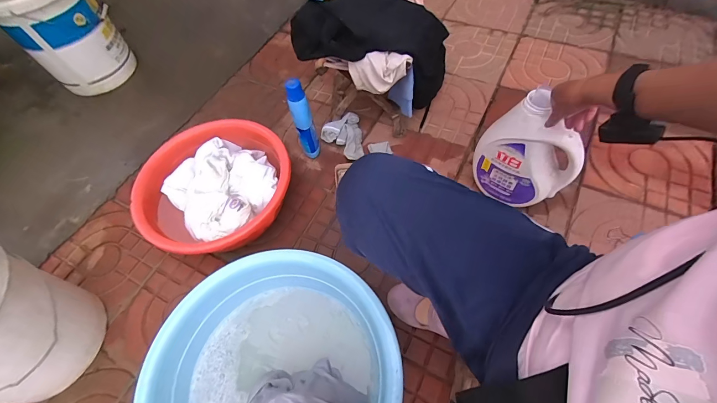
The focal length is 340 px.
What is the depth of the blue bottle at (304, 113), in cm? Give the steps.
Edges: (289, 78), (316, 157)
Real size ≈ 22.8 cm
Size in pixels = √((316 − 289)² + (157 − 78)²) = 83 px
Depth = focal length × real size ÷ size in pixels = 340 × 22.8 ÷ 83 = 93.4 cm
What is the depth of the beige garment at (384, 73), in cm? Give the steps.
Edges: (347, 66), (411, 66)
Real size ≈ 15.8 cm
Size in pixels = 411 − 347 = 64 px
Depth = focal length × real size ÷ size in pixels = 340 × 15.8 ÷ 64 = 83.9 cm
